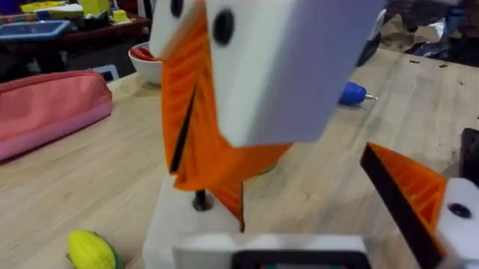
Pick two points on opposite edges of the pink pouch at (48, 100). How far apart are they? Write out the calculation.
Actual size: about 11.3 cm
Edges: (42, 74), (58, 138)
Apparent size = sqrt((58 - 42)^2 + (138 - 74)^2) = 66 px
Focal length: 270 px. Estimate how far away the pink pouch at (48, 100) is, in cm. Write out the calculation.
Depth = focal length * actual size / apparent size = 270 * 11.3 / 66 = 46.2 cm
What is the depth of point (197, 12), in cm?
11.2
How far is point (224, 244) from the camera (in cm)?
9.6
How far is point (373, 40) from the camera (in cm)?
75.5
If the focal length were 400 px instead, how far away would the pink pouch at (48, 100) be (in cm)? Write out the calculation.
Depth = focal length * actual size / apparent size = 400 * 11.3 / 66 = 68.5 cm
